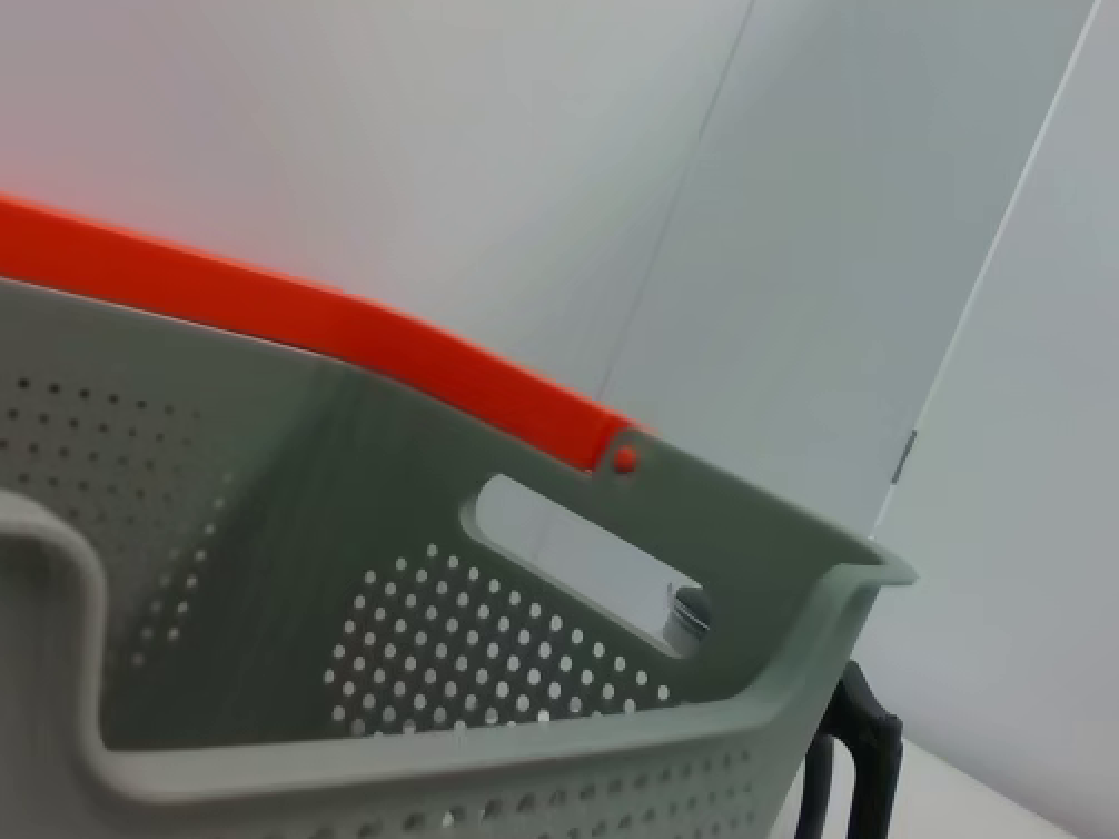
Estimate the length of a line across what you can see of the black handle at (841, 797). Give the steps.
Real span ≈ 3.8 cm
Opposite edges: (804, 791), (892, 807)
Apparent span = √((892 - 804)² + (807 - 791)²) = 89 px
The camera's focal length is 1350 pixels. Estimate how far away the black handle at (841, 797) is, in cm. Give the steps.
Distance = focal length · real span / apparent span = 1350 · 3.8 / 89 = 57.6 cm
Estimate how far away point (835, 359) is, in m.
0.855
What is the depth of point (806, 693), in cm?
34.1
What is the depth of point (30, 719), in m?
0.170
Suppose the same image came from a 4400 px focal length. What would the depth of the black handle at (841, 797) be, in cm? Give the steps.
Distance = focal length · real span / apparent span = 4400 · 3.8 / 89 = 187.9 cm
